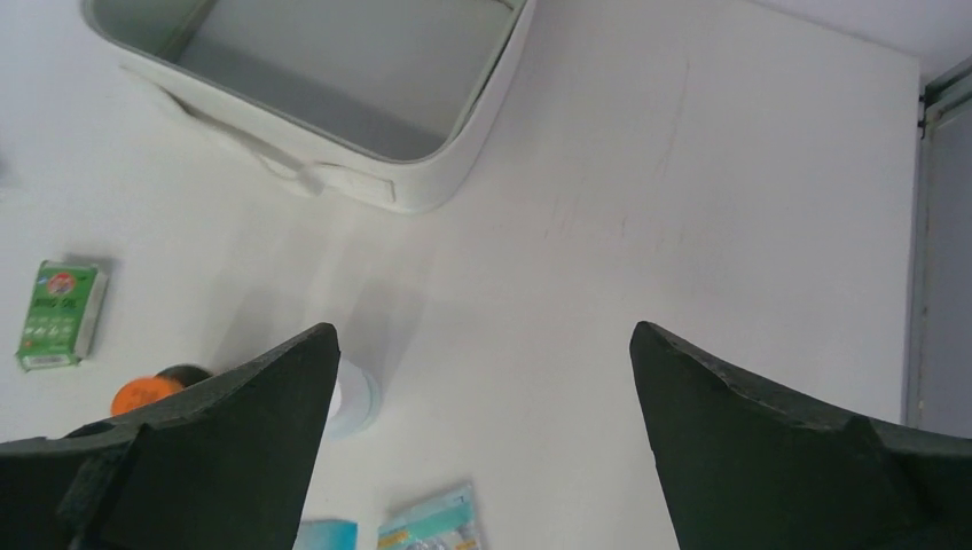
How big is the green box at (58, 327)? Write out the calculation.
Physical span ≈ 6.7 cm
Endpoints: (49, 367), (75, 264)
Span in the image = √((75 − 49)² + (367 − 264)²) = 106 px
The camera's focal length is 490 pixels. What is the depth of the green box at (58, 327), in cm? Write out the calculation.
Distance from the camera = focal length × physical span ÷ span in the image = 490 × 6.7 ÷ 106 = 31.0 cm
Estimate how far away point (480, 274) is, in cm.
36.7
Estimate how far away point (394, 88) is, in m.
0.392
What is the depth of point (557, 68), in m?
0.420
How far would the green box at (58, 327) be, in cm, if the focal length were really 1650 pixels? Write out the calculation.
Distance from the camera = focal length × physical span ÷ span in the image = 1650 × 6.7 ÷ 106 = 104.3 cm
